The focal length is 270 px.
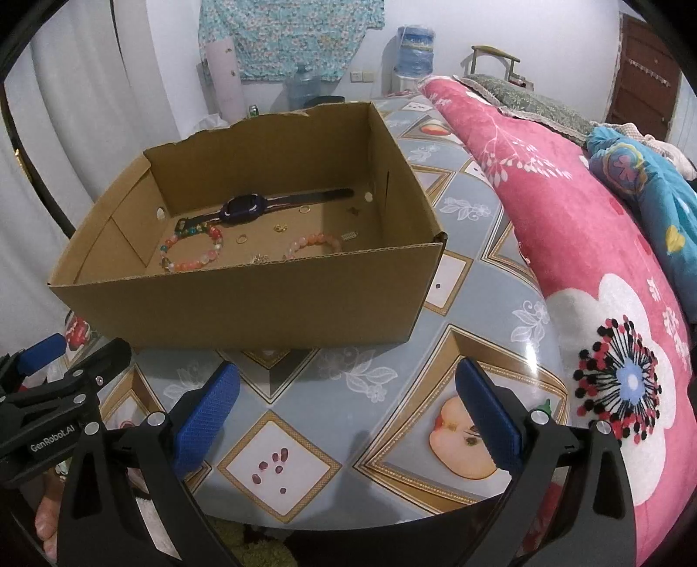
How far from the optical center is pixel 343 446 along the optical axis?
0.16 m

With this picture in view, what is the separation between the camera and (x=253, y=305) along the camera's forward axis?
0.14m

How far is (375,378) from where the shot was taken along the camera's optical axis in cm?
19.1

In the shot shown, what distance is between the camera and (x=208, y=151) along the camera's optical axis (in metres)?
0.26

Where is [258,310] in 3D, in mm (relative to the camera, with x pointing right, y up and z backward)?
(-49, -13, -148)

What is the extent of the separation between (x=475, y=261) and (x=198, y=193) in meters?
0.34

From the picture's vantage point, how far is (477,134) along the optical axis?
0.39m

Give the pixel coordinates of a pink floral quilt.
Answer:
(587,244)

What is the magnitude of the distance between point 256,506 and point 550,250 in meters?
0.36

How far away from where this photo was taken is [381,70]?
1.50 metres

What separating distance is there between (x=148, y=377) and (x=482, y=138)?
23.17 inches

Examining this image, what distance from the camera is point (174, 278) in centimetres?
11.7

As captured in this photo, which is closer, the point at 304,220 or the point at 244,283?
the point at 244,283

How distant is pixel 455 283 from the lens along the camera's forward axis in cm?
22.8

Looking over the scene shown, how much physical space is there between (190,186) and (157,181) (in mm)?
54

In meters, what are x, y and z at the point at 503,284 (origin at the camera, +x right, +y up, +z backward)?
(0.145, 0.004, -0.214)

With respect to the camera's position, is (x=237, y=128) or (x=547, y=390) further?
(x=237, y=128)

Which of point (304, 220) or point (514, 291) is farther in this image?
point (304, 220)
